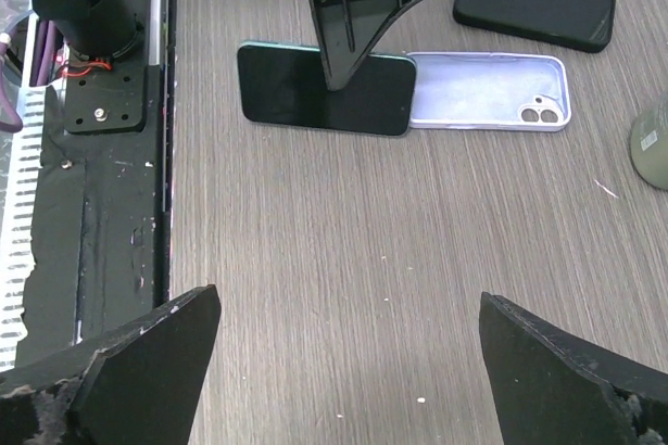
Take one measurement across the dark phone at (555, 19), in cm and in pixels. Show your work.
Real size ~ 15.1 cm
Edge pixels: (454, 19), (613, 19)
Apparent size = 613 - 454 = 159 px
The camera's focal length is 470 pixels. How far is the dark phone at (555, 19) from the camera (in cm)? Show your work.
Distance from the camera = focal length * real size / apparent size = 470 * 15.1 / 159 = 44.6 cm
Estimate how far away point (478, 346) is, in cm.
36.4
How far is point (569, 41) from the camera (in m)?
0.44
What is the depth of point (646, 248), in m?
0.39
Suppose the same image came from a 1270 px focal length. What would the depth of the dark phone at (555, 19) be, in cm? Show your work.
Distance from the camera = focal length * real size / apparent size = 1270 * 15.1 / 159 = 120.6 cm
